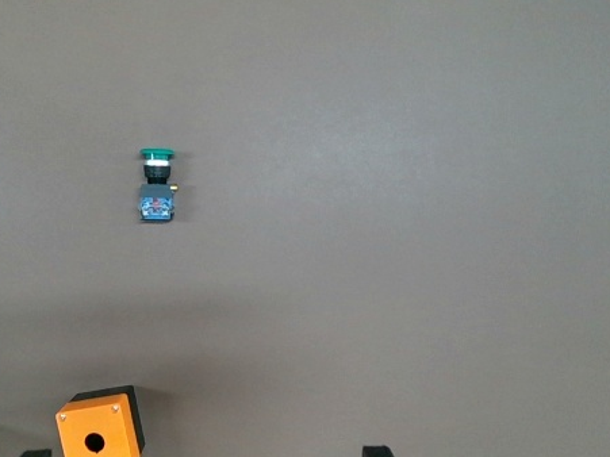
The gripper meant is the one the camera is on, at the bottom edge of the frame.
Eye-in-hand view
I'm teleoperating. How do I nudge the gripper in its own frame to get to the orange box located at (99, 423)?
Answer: left by 14.0 cm, down by 15.8 cm, forward by 38.6 cm
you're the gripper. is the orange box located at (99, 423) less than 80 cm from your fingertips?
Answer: yes
